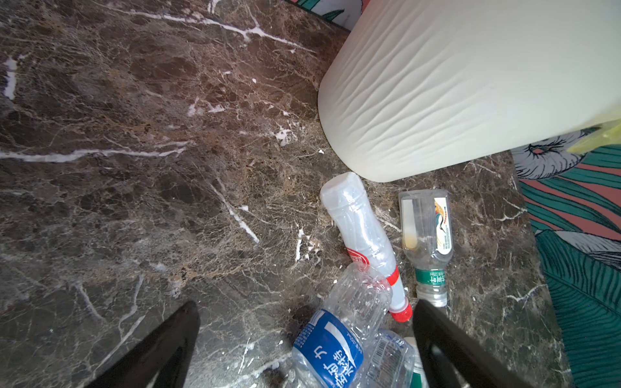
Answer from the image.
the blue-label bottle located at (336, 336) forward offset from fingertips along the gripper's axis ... 67 millimetres
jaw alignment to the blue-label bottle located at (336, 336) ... right by 31 millimetres; down by 131 millimetres
